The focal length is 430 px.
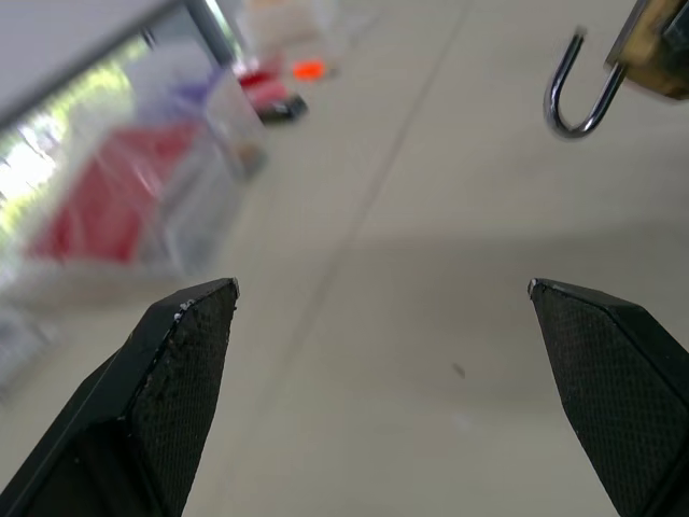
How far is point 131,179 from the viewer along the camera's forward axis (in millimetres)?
321

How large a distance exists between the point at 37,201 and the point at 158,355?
333 mm

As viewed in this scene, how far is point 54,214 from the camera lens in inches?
12.50

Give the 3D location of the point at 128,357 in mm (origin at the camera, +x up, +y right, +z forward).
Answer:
(-14, -32, 63)

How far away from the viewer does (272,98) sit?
1.530 ft

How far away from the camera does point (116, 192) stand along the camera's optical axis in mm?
315

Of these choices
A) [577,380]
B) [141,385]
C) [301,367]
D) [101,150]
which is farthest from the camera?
[101,150]

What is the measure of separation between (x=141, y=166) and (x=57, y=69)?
15.95 inches

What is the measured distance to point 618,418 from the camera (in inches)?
2.72

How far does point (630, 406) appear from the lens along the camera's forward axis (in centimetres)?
6.6

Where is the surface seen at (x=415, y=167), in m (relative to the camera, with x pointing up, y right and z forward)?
(0.068, 0.049, 0.304)

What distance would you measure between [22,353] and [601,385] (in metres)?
0.34

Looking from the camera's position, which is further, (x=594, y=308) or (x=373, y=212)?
(x=373, y=212)

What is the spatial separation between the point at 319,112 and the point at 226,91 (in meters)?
0.09

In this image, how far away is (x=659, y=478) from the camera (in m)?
0.06

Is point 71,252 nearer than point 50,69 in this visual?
Yes

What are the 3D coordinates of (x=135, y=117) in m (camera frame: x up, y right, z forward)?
(0.127, -0.185, 0.371)

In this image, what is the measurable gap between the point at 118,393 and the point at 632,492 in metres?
0.08

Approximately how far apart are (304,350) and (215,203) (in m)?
0.15

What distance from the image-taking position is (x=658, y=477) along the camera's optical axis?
0.200 feet

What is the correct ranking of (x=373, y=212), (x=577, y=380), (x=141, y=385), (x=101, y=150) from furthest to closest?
(x=101, y=150) → (x=373, y=212) → (x=577, y=380) → (x=141, y=385)

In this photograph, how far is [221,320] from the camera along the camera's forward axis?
3.51 inches

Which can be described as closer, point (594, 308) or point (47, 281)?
point (594, 308)
